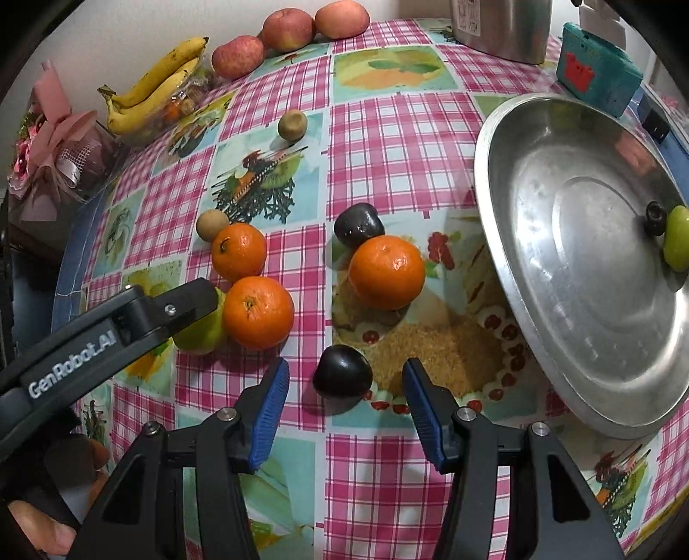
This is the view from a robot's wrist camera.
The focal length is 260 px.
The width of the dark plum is 2.7 centimeters.
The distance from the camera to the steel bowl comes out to 11.1 centimeters.
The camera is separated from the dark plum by 11.6 centimeters.
